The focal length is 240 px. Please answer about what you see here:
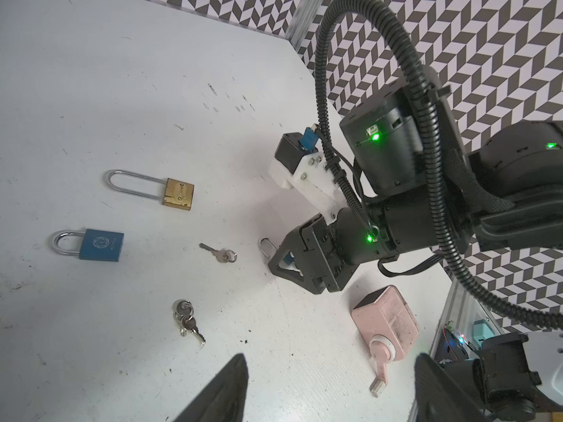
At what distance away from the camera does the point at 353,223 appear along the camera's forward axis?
0.20 m

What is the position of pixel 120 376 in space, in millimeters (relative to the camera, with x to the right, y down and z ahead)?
(-120, 118, 196)

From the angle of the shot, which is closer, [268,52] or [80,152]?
[80,152]

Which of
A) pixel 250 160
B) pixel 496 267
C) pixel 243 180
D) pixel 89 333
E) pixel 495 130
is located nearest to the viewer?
pixel 89 333

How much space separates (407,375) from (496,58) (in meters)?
0.55

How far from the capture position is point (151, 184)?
28.3cm

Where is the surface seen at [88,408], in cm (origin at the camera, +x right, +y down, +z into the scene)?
(-13.1, 12.8, 18.3)

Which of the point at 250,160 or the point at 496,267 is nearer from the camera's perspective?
the point at 250,160

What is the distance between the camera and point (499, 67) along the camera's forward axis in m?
0.39

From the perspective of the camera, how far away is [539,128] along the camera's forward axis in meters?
0.14

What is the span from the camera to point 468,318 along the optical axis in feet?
1.45

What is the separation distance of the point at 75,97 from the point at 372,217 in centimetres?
32.0

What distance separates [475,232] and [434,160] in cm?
6.1

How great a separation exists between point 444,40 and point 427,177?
495 mm

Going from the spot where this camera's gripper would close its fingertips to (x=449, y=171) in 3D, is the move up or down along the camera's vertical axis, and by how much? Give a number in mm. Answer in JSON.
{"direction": "up", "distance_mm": 83}

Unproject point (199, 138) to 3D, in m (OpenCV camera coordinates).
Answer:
(-0.101, -0.086, 0.344)

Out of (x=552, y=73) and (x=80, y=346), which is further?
(x=552, y=73)

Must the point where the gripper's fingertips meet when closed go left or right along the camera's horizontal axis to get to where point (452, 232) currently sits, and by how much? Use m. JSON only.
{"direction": "right", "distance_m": 0.093}

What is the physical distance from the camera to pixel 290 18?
0.62 meters

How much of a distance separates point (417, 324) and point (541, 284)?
0.42 metres

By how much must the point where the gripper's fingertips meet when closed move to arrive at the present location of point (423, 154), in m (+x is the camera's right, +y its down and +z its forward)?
(0.067, -0.090, 0.042)

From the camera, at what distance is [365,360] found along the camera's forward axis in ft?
0.94

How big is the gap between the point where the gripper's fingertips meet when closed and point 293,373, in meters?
0.19

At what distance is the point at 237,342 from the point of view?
240 millimetres

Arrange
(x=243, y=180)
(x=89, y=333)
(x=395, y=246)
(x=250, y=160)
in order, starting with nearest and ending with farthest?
(x=395, y=246) < (x=89, y=333) < (x=243, y=180) < (x=250, y=160)

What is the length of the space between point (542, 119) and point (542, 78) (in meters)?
0.07

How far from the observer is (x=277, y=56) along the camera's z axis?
1.829ft
